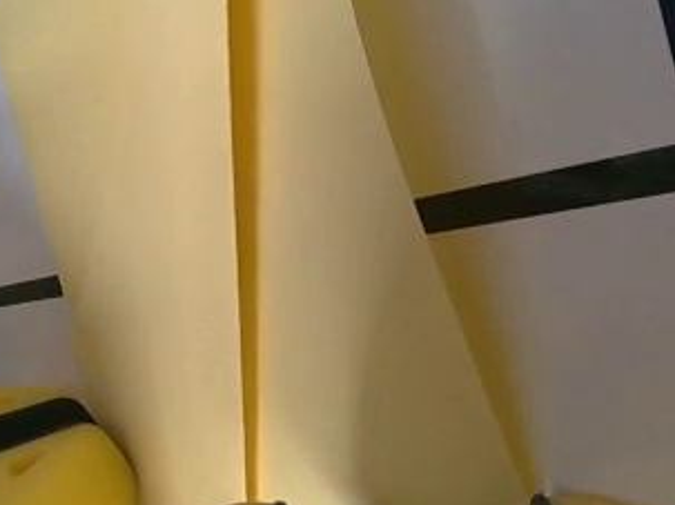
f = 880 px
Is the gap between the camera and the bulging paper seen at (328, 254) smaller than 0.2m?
yes
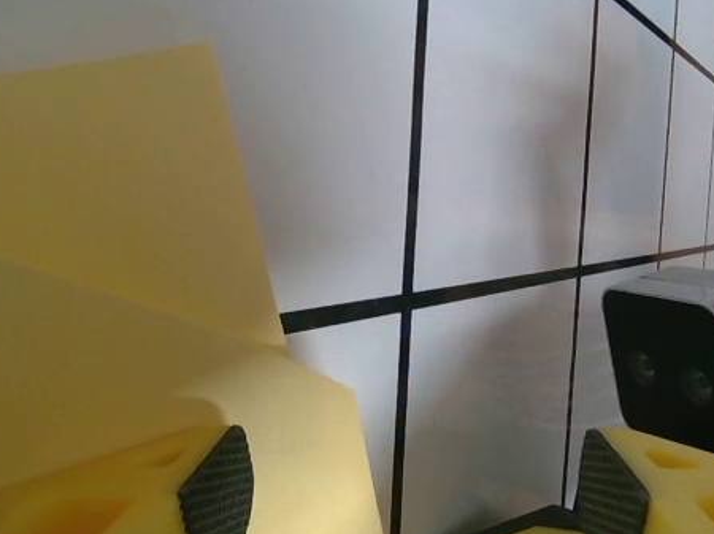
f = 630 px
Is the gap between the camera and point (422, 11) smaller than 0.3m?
yes
